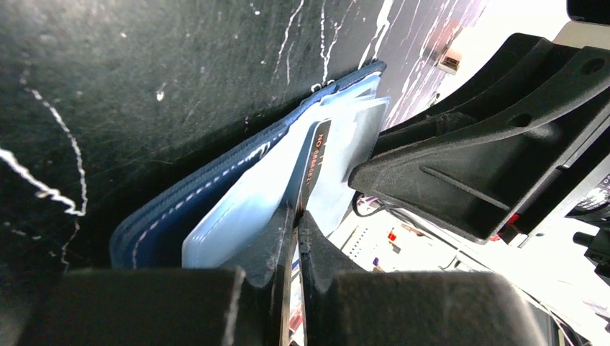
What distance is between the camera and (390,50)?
0.175m

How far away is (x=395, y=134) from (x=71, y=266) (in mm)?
156

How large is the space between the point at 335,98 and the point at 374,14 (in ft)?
0.126

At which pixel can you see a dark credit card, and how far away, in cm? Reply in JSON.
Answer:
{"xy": [315, 155], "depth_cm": 12.8}

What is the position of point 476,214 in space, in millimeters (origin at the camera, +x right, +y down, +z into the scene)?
(94, 20, 164)

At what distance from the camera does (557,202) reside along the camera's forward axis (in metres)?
0.149

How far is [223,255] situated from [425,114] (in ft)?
0.443

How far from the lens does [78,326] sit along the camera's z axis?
3.0cm

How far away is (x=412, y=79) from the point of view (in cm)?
29.3

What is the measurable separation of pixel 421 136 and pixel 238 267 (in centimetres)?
13.5

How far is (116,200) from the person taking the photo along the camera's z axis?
0.208ft

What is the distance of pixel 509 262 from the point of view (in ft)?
2.204

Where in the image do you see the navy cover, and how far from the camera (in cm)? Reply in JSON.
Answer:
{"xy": [187, 202], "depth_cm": 7.7}

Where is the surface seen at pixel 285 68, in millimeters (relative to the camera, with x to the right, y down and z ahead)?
(-4, -31, 91)

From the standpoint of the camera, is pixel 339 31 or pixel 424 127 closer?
pixel 339 31

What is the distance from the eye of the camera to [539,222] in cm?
15.4

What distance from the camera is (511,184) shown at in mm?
153

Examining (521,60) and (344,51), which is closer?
(344,51)

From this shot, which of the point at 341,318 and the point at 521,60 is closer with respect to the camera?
the point at 341,318
